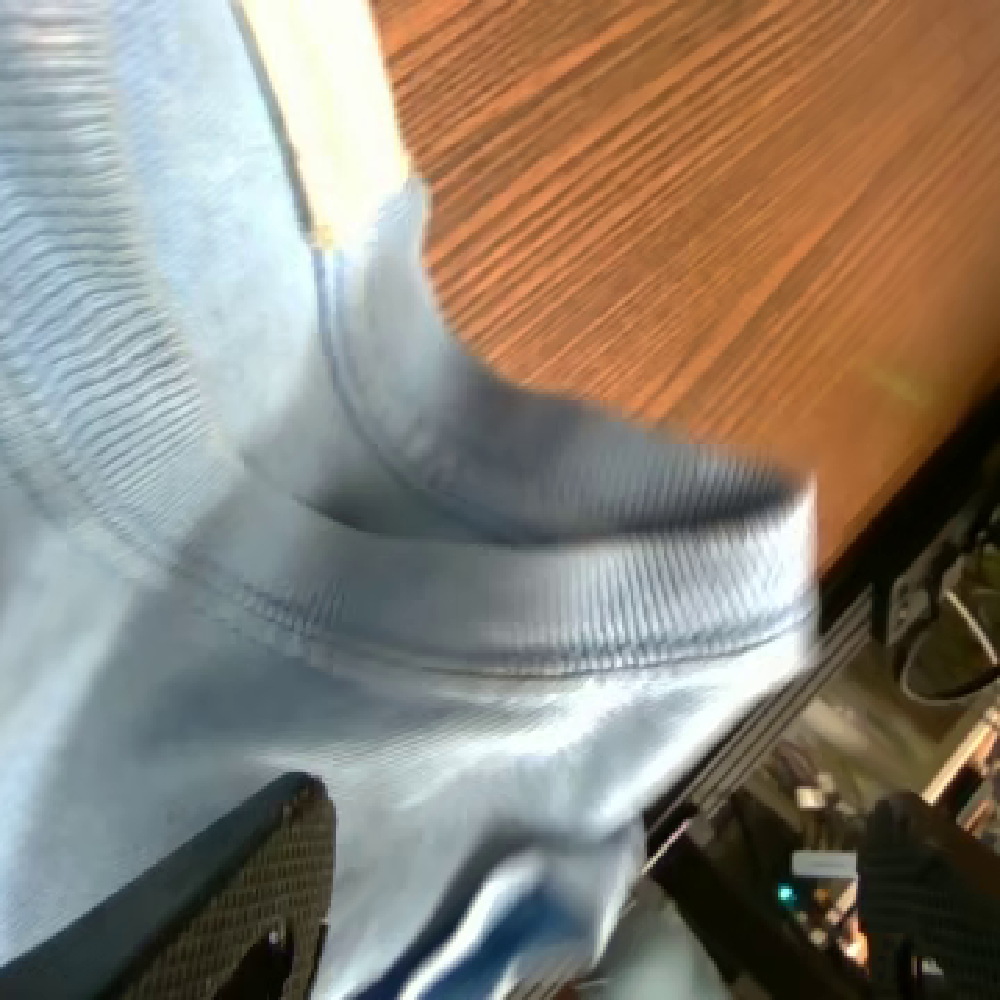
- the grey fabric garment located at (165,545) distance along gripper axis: 5.2 centimeters
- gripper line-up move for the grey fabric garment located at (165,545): 6.8 centimeters left and 0.4 centimeters up
